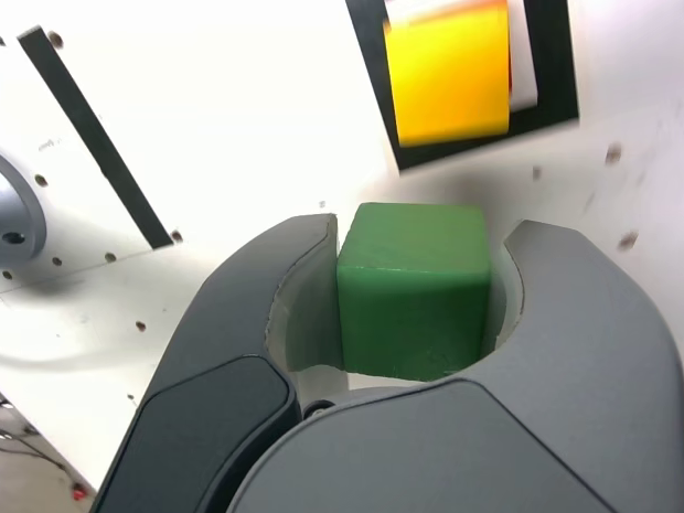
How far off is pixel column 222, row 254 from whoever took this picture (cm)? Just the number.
30.7
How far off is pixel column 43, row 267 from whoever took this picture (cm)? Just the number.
34.3
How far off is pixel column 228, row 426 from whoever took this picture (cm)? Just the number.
6.4
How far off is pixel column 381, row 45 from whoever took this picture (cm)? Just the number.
22.3
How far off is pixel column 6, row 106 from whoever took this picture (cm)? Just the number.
27.6
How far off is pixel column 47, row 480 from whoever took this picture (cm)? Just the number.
185.9
